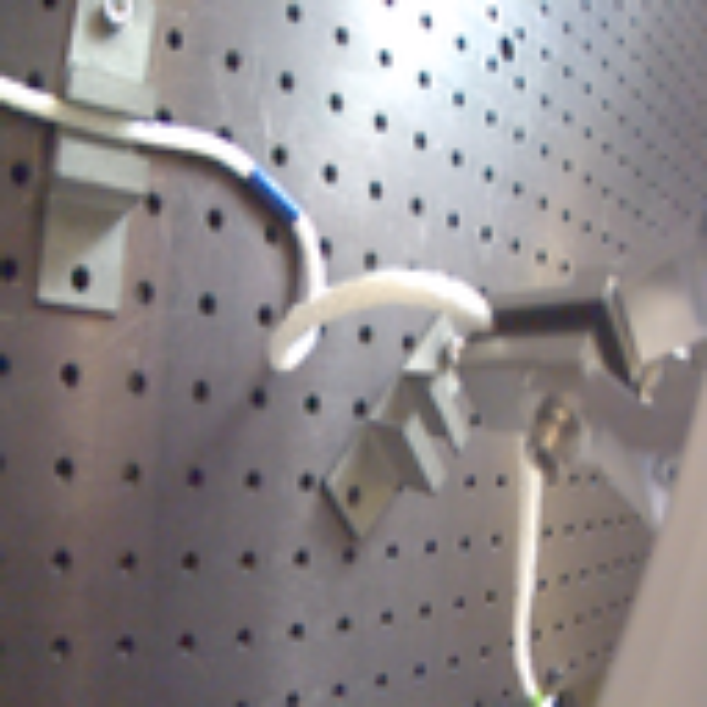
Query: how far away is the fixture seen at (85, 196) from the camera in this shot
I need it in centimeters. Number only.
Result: 17.2
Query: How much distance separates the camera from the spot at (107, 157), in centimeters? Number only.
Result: 16.8
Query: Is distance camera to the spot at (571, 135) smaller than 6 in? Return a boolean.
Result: false
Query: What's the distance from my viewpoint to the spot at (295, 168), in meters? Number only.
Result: 0.229
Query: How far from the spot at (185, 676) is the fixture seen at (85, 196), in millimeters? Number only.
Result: 138
